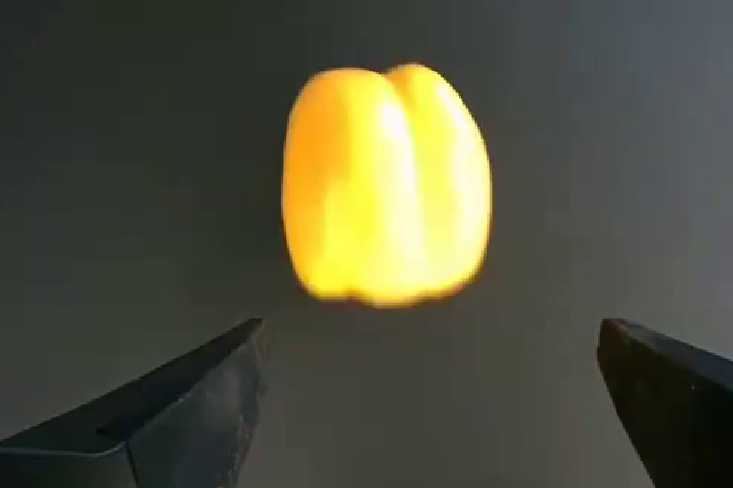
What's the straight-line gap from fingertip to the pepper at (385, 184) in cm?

Approx. 5.2 cm.

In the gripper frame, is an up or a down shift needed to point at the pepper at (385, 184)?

Up.

